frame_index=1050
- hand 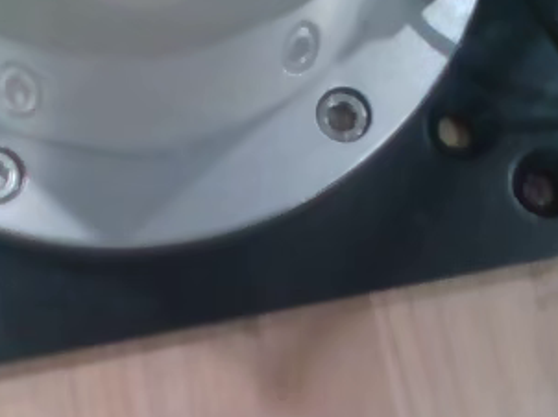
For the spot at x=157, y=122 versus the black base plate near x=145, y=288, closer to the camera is the spot at x=157, y=122.
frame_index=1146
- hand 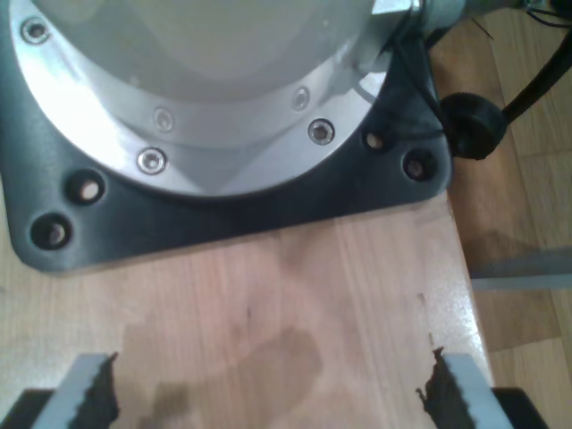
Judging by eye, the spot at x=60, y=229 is 18 cm from the camera.
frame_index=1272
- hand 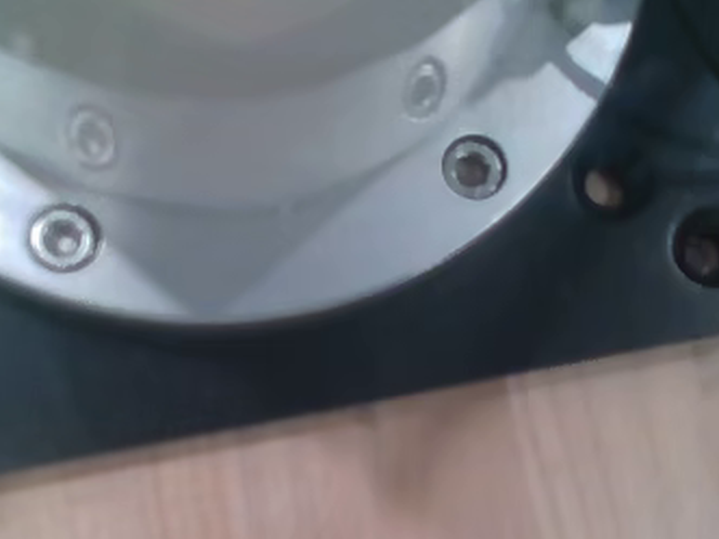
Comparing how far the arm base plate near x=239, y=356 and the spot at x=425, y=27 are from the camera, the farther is the arm base plate near x=239, y=356.
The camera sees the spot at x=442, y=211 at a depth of 16 cm.
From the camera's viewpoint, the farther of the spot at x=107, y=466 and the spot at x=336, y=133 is the spot at x=107, y=466.
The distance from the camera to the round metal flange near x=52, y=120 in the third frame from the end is 12 cm.
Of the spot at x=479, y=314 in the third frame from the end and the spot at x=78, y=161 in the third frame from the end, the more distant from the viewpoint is the spot at x=479, y=314 in the third frame from the end.
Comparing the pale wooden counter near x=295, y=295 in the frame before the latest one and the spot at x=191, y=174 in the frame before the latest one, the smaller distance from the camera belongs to the spot at x=191, y=174 in the frame before the latest one.
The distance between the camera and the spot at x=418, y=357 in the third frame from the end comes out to 19 cm.
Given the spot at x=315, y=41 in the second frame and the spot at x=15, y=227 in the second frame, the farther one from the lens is the spot at x=15, y=227 in the second frame.
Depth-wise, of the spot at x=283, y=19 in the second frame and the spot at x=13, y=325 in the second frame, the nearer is the spot at x=283, y=19 in the second frame.
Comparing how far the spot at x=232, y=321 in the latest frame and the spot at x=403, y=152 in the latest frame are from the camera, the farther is the spot at x=232, y=321 in the latest frame.
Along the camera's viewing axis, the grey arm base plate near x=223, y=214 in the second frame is 16 cm out.
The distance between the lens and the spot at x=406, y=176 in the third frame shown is 14 cm.
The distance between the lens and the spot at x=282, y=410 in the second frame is 18 cm.
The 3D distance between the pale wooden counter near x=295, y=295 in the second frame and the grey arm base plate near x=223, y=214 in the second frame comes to 4 cm.
